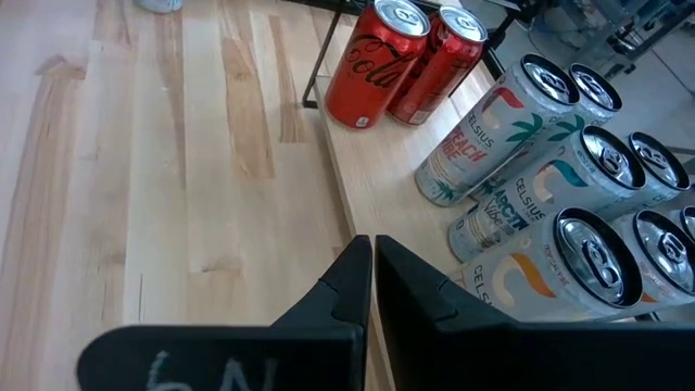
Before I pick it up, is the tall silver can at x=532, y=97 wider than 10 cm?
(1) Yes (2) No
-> 2
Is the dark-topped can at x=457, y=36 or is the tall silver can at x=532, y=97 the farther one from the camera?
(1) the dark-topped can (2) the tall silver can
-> 1
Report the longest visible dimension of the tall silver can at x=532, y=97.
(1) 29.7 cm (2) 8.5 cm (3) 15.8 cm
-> 3
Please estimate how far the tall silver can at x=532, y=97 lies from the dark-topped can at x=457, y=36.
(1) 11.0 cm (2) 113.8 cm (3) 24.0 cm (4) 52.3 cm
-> 1
